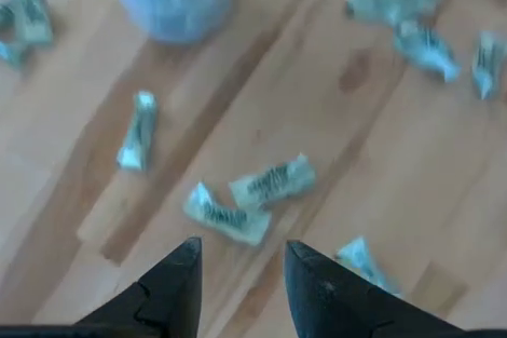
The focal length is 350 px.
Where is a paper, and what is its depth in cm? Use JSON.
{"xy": [133, 154], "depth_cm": 26.6}
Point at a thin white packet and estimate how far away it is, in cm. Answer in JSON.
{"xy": [243, 225], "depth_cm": 25.2}
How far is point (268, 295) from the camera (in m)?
0.253
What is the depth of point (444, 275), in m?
0.246
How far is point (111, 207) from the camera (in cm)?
26.8
